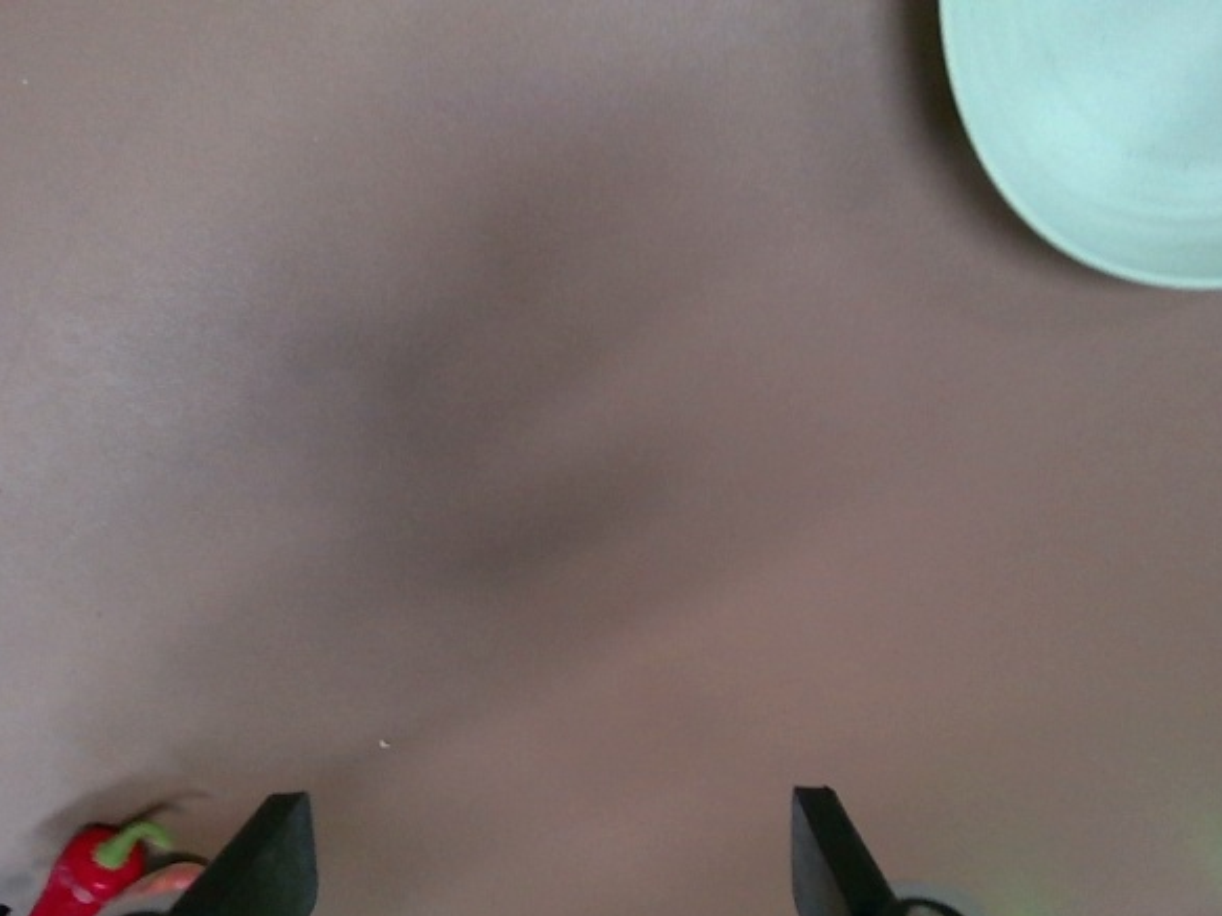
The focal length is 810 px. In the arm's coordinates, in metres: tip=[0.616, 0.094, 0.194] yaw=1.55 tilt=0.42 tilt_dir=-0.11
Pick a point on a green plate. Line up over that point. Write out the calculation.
Green plate: pixel (1116, 116)
Where the gripper would land: (592, 411)
Error right in the picture ≈ 0.178 m
Error up in the picture ≈ 0.110 m
Picture right, in the arm's axes = (cos(yaw), sin(yaw)) = (cos(1.55), sin(1.55)) = (0.021, 1.000)
Picture up, in the arm's axes = (-sin(yaw), cos(yaw)) = (-1.000, 0.021)
Move = error right * picture right + error up * picture up = 0.178 * (0.021, 1.000) + 0.110 * (-1.000, 0.021) = (-0.106, 0.180) m
Target = tip + move = (0.616, 0.094) + (-0.106, 0.180) = (0.510, 0.274) m
Distance to move = sqrt((-0.106)^2 + 0.180^2) = 0.209 m
Lined up before the move (within 0.02 m)? 0.209 >= 0.02, so no
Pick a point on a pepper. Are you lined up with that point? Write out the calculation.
Pepper: pixel (101, 860)
Where the gripper would land: (592, 411)
Error right in the picture ≈ -0.278 m
Error up in the picture ≈ -0.258 m
Picture right, in the arm's axes = (cos(yaw), sin(yaw)) = (cos(1.55), sin(1.55)) = (0.021, 1.000)
Picture up, in the arm's axes = (-sin(yaw), cos(yaw)) = (-1.000, 0.021)
Move = error right * picture right + error up * picture up = -0.278 * (0.021, 1.000) + (-0.258) * (-1.000, 0.021) = (0.252, -0.283) m
Target = tip + move = (0.616, 0.094) + (0.252, -0.283) = (0.868, -0.189) m
Distance to move = sqrt(0.252^2 + (-0.283)^2) = 0.379 m
Lined up (within 0.02 m)? 0.379 >= 0.02, so no
